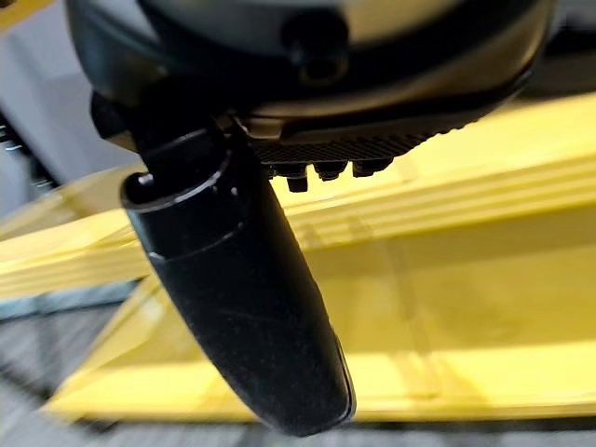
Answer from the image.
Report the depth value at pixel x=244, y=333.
72 millimeters
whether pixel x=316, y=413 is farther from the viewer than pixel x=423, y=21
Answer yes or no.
Yes
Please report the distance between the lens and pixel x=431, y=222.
243 millimeters
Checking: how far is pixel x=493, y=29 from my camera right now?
48 millimeters
